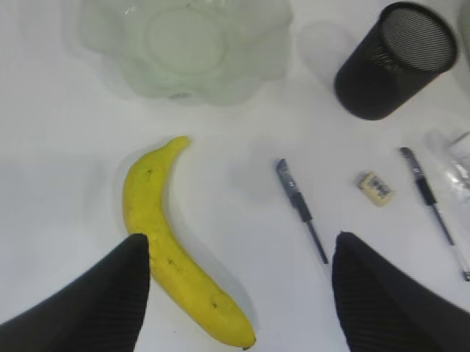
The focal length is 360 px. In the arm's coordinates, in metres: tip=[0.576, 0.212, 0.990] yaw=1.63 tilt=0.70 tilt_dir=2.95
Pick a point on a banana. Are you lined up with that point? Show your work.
Banana: pixel (180, 264)
Spot straight below the gripper: (192, 274)
Offset right in the picture: about -0.011 m
Offset up in the picture: about 0.008 m
Picture right, in the arm's axes = (cos(yaw), sin(yaw)) = (cos(1.63), sin(1.63)) = (-0.059, 0.998)
Picture up, in the arm's axes = (-sin(yaw), cos(yaw)) = (-0.998, -0.059)
Move = offset right * picture right + offset up * picture up = -0.011 * (-0.059, 0.998) + 0.008 * (-0.998, -0.059) = (-0.007, -0.011) m
Goal = tip + move = (0.576, 0.212) + (-0.007, -0.011) = (0.569, 0.201) m
Length of the move = sqrt((-0.007)^2 + (-0.011)^2) = 0.013 m
Lined up (within 0.02 m)? 0.013 < 0.02, so yes
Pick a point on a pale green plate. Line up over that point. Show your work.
Pale green plate: pixel (183, 48)
Spot straight below the gripper: (192, 274)
Offset right in the picture: about -0.018 m
Offset up in the picture: about 0.241 m
Picture right, in the arm's axes = (cos(yaw), sin(yaw)) = (cos(1.63), sin(1.63)) = (-0.059, 0.998)
Picture up, in the arm's axes = (-sin(yaw), cos(yaw)) = (-0.998, -0.059)
Move = offset right * picture right + offset up * picture up = -0.018 * (-0.059, 0.998) + 0.241 * (-0.998, -0.059) = (-0.239, -0.032) m
Goal = tip + move = (0.576, 0.212) + (-0.239, -0.032) = (0.337, 0.180) m
Length of the move = sqrt((-0.239)^2 + (-0.032)^2) = 0.241 m
Lined up to begin with (within 0.02 m)? 0.241 >= 0.02, so no
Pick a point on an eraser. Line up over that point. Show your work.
Eraser: pixel (376, 189)
Spot straight below the gripper: (192, 274)
Offset right in the picture: about 0.194 m
Offset up in the picture: about 0.088 m
Picture right, in the arm's axes = (cos(yaw), sin(yaw)) = (cos(1.63), sin(1.63)) = (-0.059, 0.998)
Picture up, in the arm's axes = (-sin(yaw), cos(yaw)) = (-0.998, -0.059)
Move = offset right * picture right + offset up * picture up = 0.194 * (-0.059, 0.998) + 0.088 * (-0.998, -0.059) = (-0.099, 0.188) m
Goal = tip + move = (0.576, 0.212) + (-0.099, 0.188) = (0.477, 0.400) m
Length of the move = sqrt((-0.099)^2 + 0.188^2) = 0.212 m
Lined up to begin with (within 0.02 m)? 0.212 >= 0.02, so no
